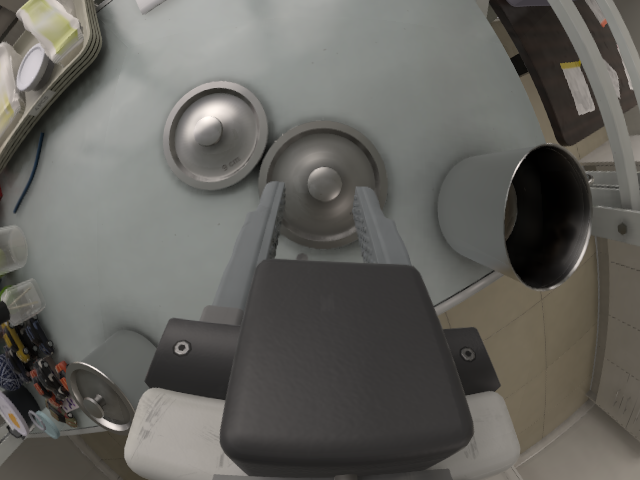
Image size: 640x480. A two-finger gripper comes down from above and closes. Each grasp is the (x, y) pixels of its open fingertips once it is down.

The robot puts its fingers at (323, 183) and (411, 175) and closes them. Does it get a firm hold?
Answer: No

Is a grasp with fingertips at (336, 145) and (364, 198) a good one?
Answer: No

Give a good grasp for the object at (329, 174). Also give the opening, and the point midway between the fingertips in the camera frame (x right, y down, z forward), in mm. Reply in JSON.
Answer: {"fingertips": [[310, 157], [335, 211]], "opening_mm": 48, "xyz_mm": [2, -44, 221]}

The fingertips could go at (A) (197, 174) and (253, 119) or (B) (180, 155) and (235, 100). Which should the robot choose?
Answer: B

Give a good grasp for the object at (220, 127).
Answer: [[198, 158], [227, 110]]

